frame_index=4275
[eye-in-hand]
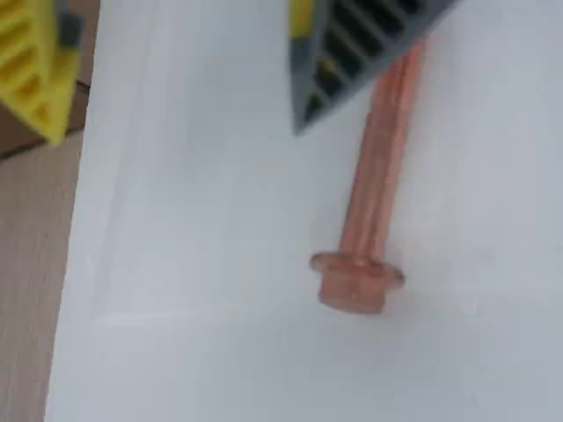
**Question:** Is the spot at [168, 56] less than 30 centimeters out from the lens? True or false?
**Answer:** true

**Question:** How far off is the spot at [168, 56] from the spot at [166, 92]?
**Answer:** around 1.7 centimeters

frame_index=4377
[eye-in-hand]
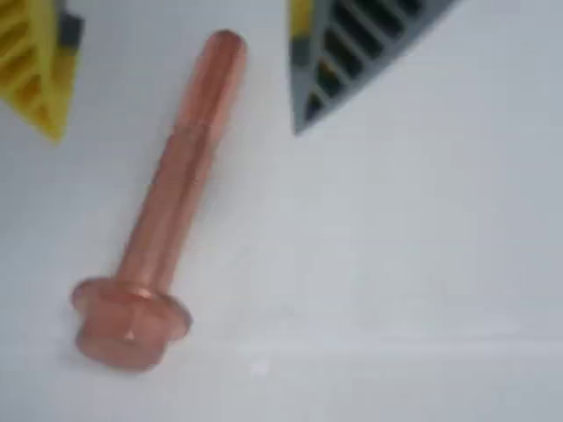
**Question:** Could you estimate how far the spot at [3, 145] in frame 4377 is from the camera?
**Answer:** around 15.0 centimeters

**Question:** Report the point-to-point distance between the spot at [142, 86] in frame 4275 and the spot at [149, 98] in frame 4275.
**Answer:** around 0.6 centimeters

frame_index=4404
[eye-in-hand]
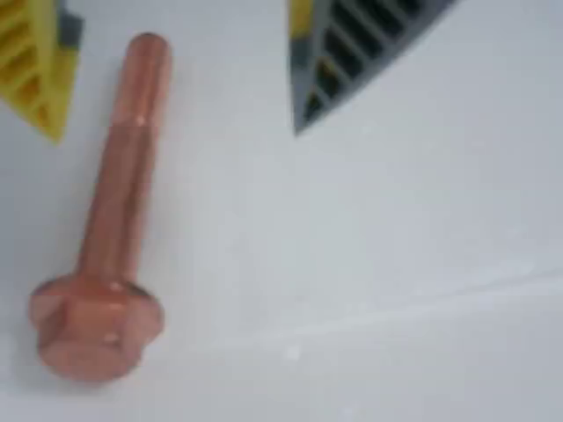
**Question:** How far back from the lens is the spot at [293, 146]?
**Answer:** around 15.8 centimeters

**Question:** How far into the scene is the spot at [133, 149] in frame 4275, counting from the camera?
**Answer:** around 18.0 centimeters

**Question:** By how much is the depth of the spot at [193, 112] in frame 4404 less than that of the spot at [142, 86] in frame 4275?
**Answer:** 2.7 centimeters

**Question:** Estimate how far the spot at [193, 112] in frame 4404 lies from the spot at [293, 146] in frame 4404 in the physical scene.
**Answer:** around 4.1 centimeters

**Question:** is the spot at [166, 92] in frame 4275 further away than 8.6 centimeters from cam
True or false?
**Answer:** true

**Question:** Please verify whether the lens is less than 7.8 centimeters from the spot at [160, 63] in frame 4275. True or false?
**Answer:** false

